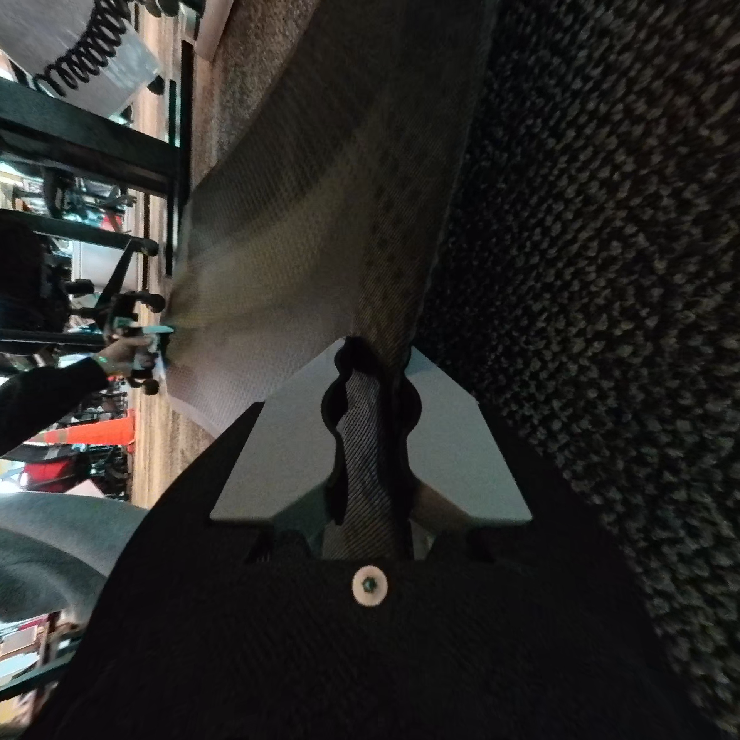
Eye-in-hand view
Operator: What is the direct line distance between the point at (x=111, y=500) and the point at (x=136, y=696)?
a: 245 centimetres
b: 457 centimetres
c: 70 centimetres
d: 131 centimetres
Robot: c
Operator: How far back is the point at (x=8, y=349) relative to the point at (x=260, y=350), as seen by the camera?
a: 118 centimetres
b: 67 centimetres
c: 208 centimetres
d: 368 centimetres
Robot: b
Operator: How far is the point at (x=111, y=500) from me, looking through this camera?
a: 56 centimetres
b: 122 centimetres
Robot: a
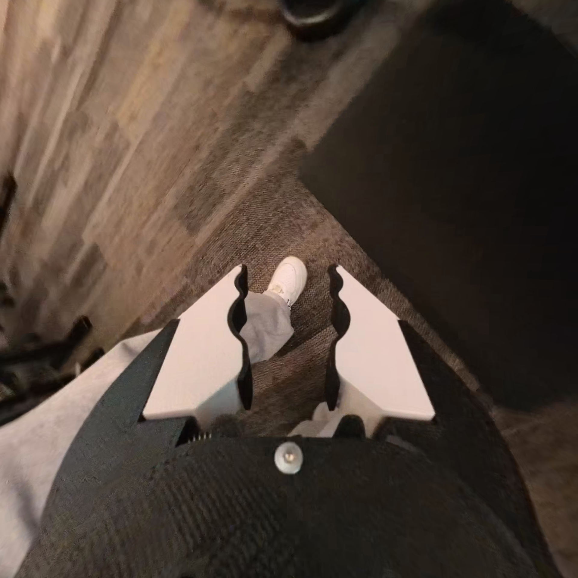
Operator: What is the direct line distance between the point at (x=264, y=314) and the point at (x=284, y=172)?
a: 66 centimetres
b: 44 centimetres
c: 29 centimetres
d: 98 centimetres
Robot: b
Operator: How far back is the point at (x=284, y=172) relative to the point at (x=340, y=402), as seen by the camera?
a: 34 centimetres
b: 125 centimetres
c: 239 centimetres
d: 65 centimetres
Robot: d
Operator: How far is the point at (x=178, y=160) from me, looking through this camera?
a: 129 centimetres
b: 89 centimetres
Robot: b
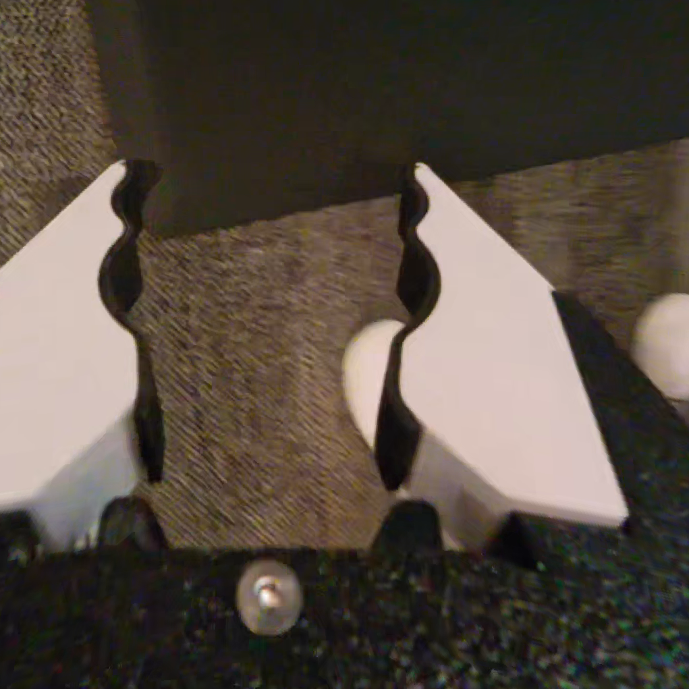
Operator: What is the direct line distance between the point at (x=12, y=414) and the point at (x=576, y=230)?
a: 68 centimetres
b: 42 centimetres
c: 26 centimetres
Robot: a
Operator: How far back is the point at (x=543, y=108) relative to the point at (x=187, y=125), as seen by the camera?
a: 21 centimetres
b: 11 centimetres
Robot: b
Operator: How far is the point at (x=178, y=326) from me, looking through this camera?
a: 94 centimetres
b: 30 centimetres
c: 53 centimetres
d: 17 centimetres
Robot: c
